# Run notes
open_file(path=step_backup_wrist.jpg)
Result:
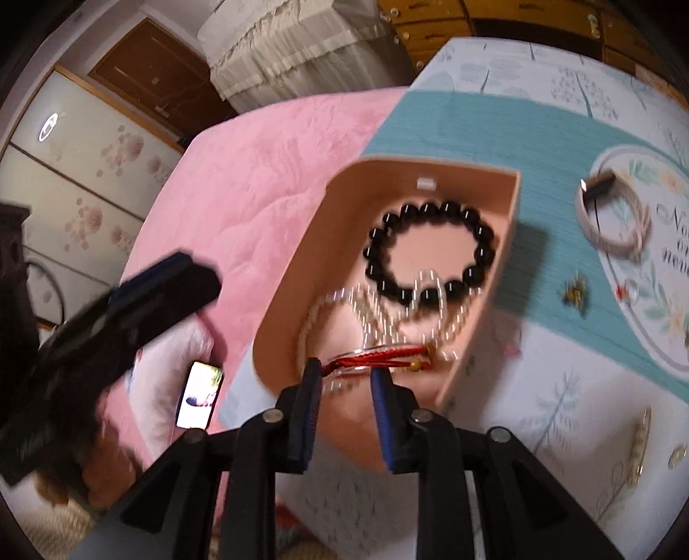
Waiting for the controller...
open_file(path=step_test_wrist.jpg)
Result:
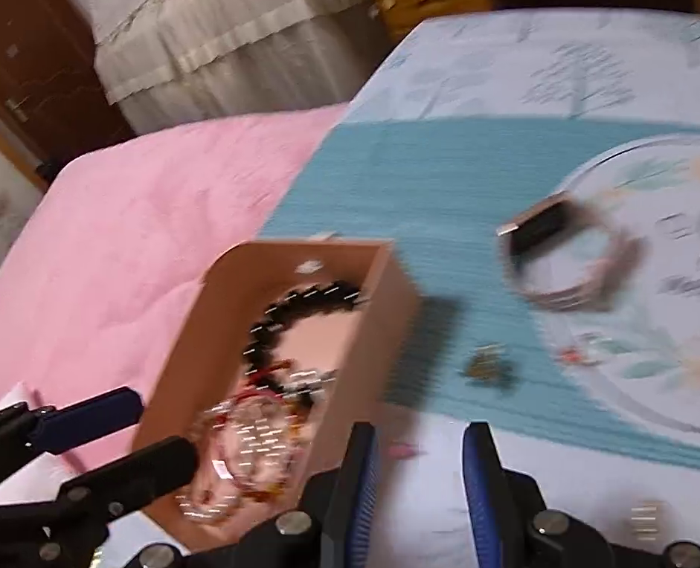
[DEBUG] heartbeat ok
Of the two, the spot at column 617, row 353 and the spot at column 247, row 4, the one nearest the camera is the spot at column 617, row 353.
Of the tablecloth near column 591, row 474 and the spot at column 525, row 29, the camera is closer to the tablecloth near column 591, row 474.
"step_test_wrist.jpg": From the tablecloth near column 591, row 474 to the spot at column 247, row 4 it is 144.6 centimeters.
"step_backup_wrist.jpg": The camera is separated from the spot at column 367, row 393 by 16.9 centimeters.
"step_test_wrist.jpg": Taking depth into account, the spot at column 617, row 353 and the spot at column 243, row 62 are 152.7 centimeters apart.
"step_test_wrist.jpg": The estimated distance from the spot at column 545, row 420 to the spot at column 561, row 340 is 4.2 centimeters.
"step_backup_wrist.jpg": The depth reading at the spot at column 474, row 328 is 10.8 centimeters.
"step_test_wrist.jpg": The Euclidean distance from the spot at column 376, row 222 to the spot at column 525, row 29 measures 27.8 centimeters.
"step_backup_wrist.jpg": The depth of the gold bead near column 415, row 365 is 14.7 centimeters.
